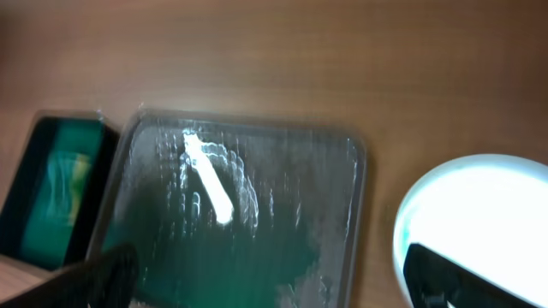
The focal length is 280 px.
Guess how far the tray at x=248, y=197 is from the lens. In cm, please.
39.9 cm or so.
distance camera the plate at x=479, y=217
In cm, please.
It's 30.9 cm away.
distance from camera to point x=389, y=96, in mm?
Depth: 377 mm.
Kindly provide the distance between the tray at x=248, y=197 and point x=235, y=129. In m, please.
Looks like 0.108 m.
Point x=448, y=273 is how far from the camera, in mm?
Estimated at 72 mm.
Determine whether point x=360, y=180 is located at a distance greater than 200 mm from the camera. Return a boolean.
True
